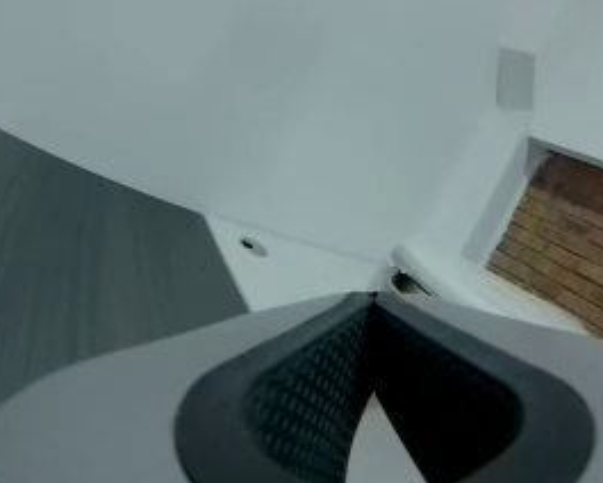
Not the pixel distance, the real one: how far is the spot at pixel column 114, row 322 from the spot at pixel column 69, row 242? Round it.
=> 13 cm
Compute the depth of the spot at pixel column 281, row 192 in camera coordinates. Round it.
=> 81 cm
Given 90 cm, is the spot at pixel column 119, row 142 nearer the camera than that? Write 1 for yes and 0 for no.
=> 1
